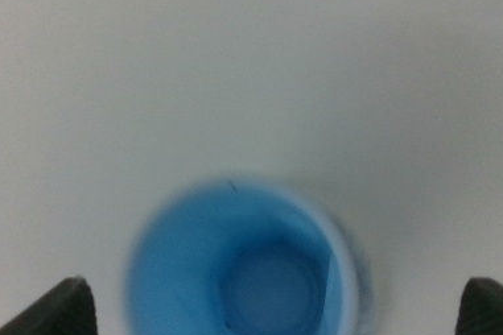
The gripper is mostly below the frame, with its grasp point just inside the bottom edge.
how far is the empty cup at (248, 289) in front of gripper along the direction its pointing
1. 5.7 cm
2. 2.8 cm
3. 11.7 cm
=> 3. 11.7 cm
